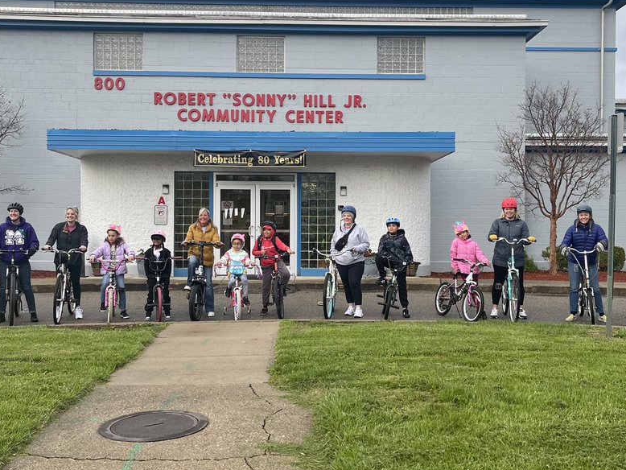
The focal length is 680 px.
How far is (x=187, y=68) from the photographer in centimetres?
1967

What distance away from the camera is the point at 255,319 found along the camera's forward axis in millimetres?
11351

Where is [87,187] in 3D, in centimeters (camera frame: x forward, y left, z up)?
(1781, 590, 125)

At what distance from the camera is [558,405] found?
5.53 m

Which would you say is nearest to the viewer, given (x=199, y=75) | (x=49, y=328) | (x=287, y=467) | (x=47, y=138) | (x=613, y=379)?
(x=287, y=467)

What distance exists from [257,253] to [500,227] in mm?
4080

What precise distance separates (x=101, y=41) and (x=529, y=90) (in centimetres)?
1376

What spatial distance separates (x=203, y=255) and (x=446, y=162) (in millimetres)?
10952

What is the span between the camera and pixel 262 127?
65.3 ft

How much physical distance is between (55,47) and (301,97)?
7.29 meters

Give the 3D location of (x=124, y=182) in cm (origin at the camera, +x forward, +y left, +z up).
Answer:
(1775, 492, 138)

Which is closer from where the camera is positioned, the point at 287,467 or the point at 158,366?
the point at 287,467

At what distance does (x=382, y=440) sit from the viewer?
470 cm

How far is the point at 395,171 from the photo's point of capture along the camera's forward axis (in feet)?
59.6

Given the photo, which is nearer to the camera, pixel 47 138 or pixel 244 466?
pixel 244 466

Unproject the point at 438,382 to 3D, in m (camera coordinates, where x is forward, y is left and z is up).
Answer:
(6.21, -1.13, -1.34)

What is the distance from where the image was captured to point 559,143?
1879cm

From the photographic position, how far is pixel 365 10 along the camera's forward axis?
82.6ft

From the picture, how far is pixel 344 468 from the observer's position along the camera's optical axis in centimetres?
425

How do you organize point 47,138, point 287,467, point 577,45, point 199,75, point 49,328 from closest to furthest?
point 287,467 < point 49,328 < point 47,138 < point 199,75 < point 577,45

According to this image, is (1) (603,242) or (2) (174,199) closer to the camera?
(1) (603,242)

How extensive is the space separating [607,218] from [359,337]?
1498 centimetres

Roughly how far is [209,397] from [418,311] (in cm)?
712
